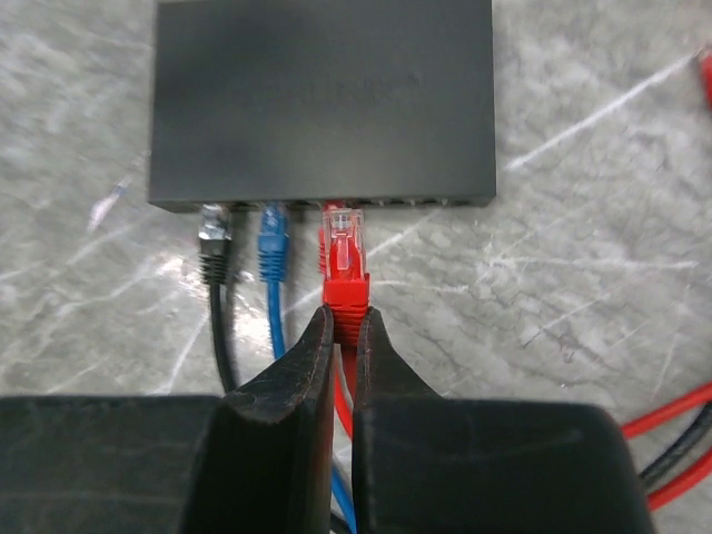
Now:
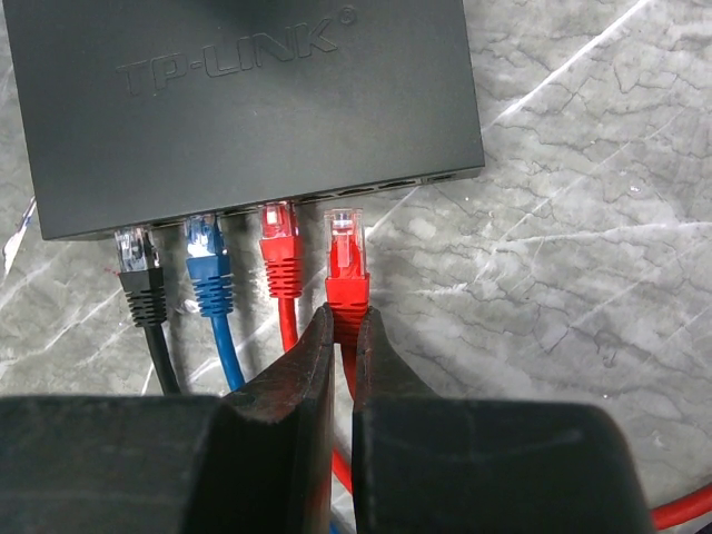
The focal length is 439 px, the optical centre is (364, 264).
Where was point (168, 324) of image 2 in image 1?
[225, 288]
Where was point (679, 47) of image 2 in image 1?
[633, 140]
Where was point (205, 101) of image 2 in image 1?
[298, 120]
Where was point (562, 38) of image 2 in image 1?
[555, 120]
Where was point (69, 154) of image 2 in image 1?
[182, 141]
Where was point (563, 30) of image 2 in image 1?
[557, 115]
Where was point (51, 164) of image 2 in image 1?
[166, 146]
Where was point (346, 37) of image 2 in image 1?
[409, 93]
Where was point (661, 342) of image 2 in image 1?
[606, 348]
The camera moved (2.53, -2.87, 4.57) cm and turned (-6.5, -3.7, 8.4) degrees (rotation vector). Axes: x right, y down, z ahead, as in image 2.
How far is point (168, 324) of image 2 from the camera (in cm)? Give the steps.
Match in image 1: (225, 288)
Lens distortion: small
Corrected for the turn = (225, 288) rotated by (6.5, 3.7, -8.4) degrees = (257, 256)
Disparity in x = 257 − 168 = 89 px
Pixels from centre = 257 − 364 = -107 px
Depth = (focal length × move right − pixels from centre × move ahead) ÷ disparity = (439 × 2.53 − (-107) × 4.57) ÷ 89 = (1110.67 − (-488.99)) ÷ 89 = 1599.66 ÷ 89 = 18.0 cm
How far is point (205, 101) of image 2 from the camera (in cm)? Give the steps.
Match in image 1: (298, 120)
Lens distortion: small
Corrected for the turn = (298, 120) rotated by (6.5, 3.7, -8.4) degrees = (300, 74)
Disparity in x = 300 − 205 = 95 px
Pixels from centre = 300 − 364 = -64 px
Depth = (focal length × move right − pixels from centre × move ahead) ÷ disparity = (439 × 2.53 − (-64) × 4.57) ÷ 95 = (1110.67 − (-292.48)) ÷ 95 = 1403.15 ÷ 95 = 14.8 cm
